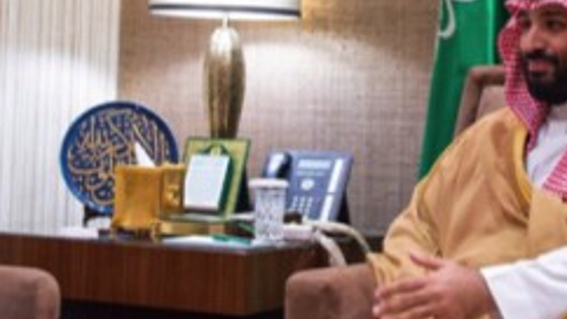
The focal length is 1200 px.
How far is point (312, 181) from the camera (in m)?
3.094
